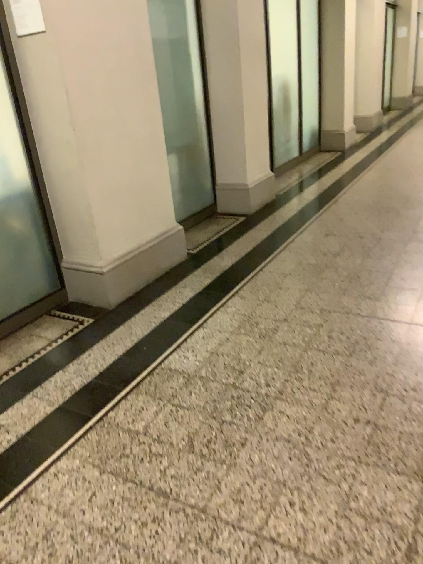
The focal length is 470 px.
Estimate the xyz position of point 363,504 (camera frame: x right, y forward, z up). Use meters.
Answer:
(0.47, 1.44, -0.70)

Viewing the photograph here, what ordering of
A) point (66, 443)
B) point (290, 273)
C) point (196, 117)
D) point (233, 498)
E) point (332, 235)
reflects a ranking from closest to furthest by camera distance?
point (233, 498) < point (66, 443) < point (290, 273) < point (332, 235) < point (196, 117)

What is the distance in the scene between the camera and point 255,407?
1.89 meters

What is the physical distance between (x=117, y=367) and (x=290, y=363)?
82 cm

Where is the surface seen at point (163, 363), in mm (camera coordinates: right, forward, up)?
(-226, 2229, -417)

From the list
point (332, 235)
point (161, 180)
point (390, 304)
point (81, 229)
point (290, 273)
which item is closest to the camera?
point (390, 304)

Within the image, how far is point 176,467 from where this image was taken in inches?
64.8

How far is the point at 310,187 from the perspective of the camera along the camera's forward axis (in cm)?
493

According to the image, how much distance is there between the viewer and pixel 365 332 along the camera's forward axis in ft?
7.60

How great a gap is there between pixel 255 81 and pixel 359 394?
3389mm

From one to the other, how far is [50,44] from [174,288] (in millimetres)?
1517

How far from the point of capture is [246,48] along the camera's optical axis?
13.7 ft

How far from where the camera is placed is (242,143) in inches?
173

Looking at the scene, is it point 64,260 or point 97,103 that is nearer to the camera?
point 97,103

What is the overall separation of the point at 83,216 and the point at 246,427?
62.6 inches

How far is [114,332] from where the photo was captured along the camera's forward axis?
2.55 m

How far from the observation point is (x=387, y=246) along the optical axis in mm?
3266

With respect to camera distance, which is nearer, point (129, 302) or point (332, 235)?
point (129, 302)

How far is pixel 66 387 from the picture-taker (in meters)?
2.13

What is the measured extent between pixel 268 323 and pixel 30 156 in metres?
1.72

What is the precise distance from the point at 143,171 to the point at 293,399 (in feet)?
6.02

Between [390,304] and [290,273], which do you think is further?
[290,273]

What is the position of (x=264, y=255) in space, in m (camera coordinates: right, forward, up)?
(0.38, 3.34, 0.14)
